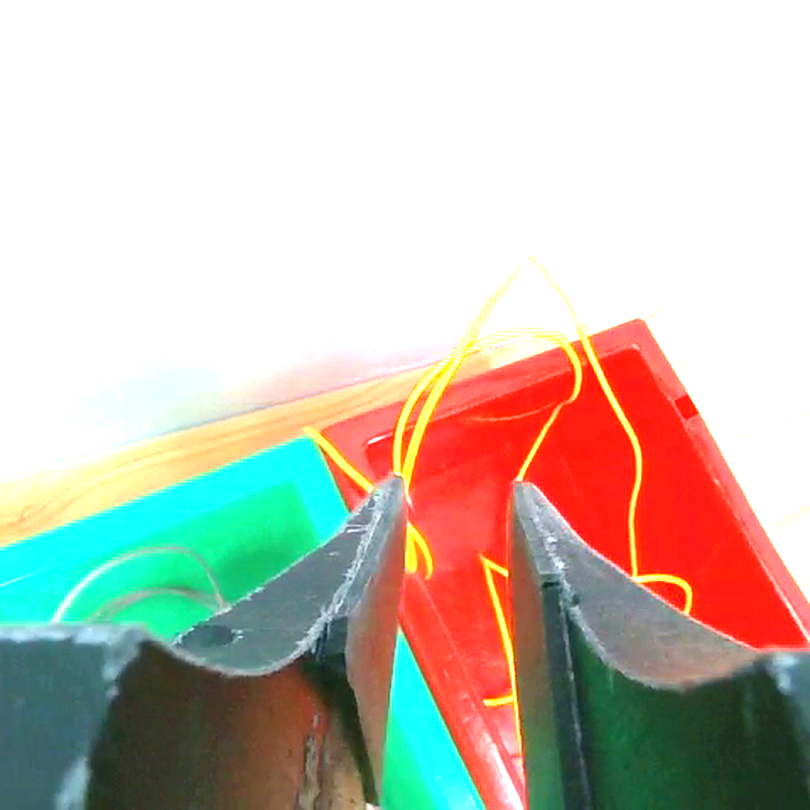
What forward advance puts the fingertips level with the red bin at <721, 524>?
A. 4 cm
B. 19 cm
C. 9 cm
A
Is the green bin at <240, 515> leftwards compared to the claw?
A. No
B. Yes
B
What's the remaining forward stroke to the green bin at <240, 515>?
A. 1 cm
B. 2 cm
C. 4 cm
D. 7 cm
B
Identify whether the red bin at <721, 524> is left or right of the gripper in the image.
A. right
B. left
A
